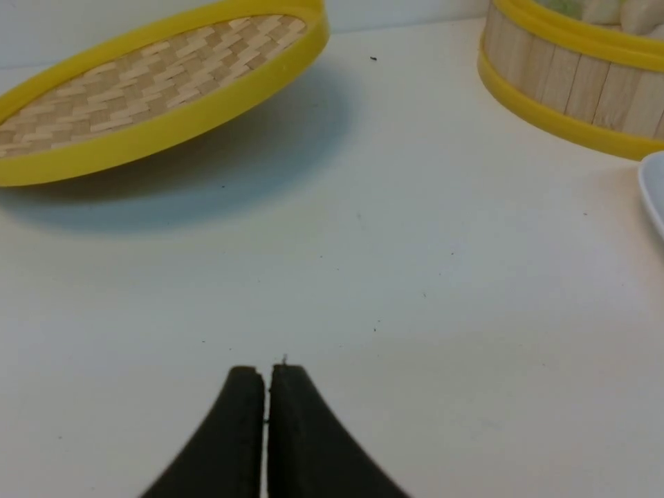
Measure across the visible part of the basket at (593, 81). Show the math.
Physical size ≈ 7.2 cm
Edge pixels: (572, 141), (605, 27)
Apparent size = sqrt((605 - 572)^2 + (141 - 27)^2) = 119 px
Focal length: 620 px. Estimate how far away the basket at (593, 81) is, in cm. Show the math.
Depth = focal length * physical size / apparent size = 620 * 7.2 / 119 = 37.5 cm
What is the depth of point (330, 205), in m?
0.38
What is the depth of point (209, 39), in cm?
49.0
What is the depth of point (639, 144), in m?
0.39
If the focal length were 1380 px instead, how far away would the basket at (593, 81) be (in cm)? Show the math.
Depth = focal length * physical size / apparent size = 1380 * 7.2 / 119 = 83.5 cm
